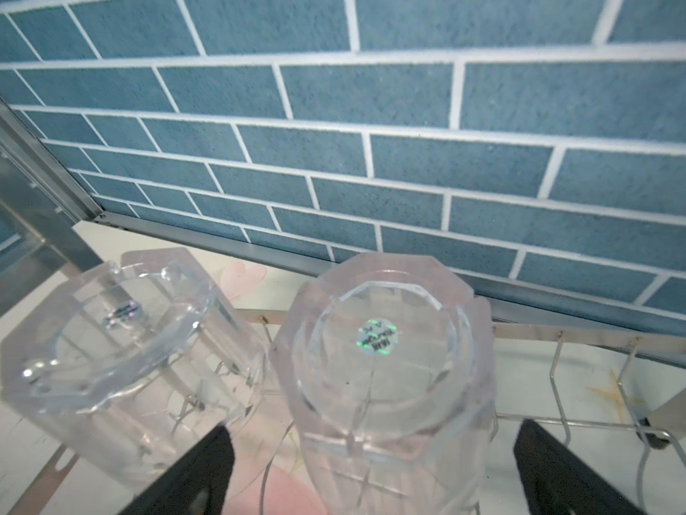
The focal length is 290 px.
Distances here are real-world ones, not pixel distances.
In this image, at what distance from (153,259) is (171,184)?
29.8cm

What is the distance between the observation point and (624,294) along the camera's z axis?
0.671 feet

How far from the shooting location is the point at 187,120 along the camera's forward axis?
0.29 metres

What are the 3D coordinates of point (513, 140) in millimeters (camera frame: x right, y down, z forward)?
(106, -67, 172)

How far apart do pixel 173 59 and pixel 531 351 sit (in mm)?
353

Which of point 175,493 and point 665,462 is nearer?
point 175,493

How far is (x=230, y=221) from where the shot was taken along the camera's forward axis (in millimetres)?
381

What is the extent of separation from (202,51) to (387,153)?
0.508 feet

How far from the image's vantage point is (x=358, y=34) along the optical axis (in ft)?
0.57

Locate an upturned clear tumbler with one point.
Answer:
(378, 370)

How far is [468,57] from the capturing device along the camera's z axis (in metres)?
0.16

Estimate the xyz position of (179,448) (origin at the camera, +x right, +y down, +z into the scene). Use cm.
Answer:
(-6.1, 6.8, 11.3)

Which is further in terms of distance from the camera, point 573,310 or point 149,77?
point 149,77

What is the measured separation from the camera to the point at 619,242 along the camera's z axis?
0.594ft

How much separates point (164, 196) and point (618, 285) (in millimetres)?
496

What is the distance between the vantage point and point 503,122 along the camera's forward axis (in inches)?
6.63

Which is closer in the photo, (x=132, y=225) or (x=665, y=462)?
(x=665, y=462)

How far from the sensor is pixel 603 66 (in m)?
0.13
